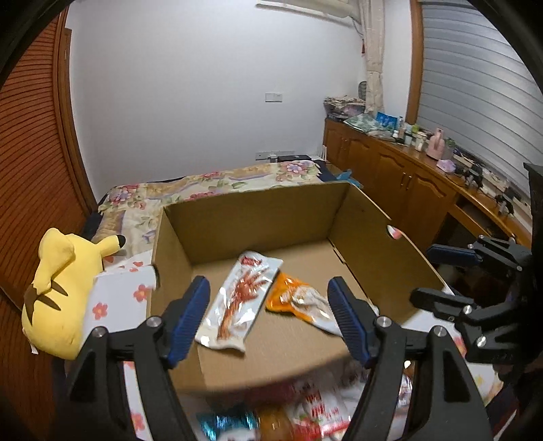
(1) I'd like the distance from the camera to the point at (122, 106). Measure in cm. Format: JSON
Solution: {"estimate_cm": 126.3}
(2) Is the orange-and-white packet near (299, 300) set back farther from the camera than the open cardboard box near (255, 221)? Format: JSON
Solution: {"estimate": false}
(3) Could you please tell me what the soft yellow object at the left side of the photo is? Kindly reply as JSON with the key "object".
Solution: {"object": "plush toy"}
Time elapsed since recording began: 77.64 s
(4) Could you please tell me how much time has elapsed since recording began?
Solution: 77.64 seconds have elapsed since recording began.
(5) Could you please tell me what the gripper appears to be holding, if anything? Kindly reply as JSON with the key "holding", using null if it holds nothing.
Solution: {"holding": null}
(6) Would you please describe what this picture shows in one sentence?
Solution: Dark gripper fingers reach in front of an open cardboard box with packets inside, in a room with a flower-patterned cover, a yellow plush toy and a wooden cabinet.
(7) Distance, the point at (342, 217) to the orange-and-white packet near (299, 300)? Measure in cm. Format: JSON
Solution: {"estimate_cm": 16.8}
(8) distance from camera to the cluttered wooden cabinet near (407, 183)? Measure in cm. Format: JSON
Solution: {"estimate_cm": 120.4}
